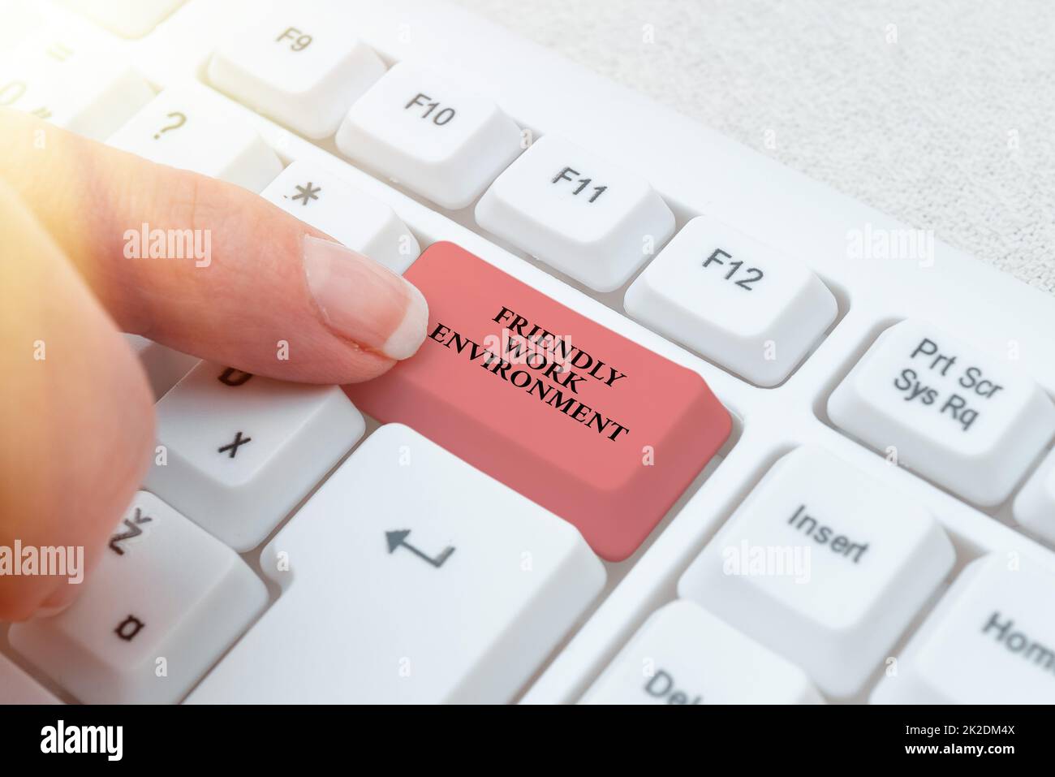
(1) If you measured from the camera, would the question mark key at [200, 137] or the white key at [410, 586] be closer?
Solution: It's the white key.
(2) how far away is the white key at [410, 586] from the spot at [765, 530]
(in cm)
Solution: Around 3.5 cm.
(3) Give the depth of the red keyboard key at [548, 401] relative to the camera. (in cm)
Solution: I'd estimate 16.9 cm.
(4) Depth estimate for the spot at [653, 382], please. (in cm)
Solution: Approximately 16.8 cm.
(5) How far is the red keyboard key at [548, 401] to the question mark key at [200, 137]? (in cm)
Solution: 5.3 cm
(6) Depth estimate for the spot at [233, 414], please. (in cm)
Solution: 17.1 cm from the camera.
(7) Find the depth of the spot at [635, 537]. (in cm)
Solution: Somewhere near 16.3 cm.
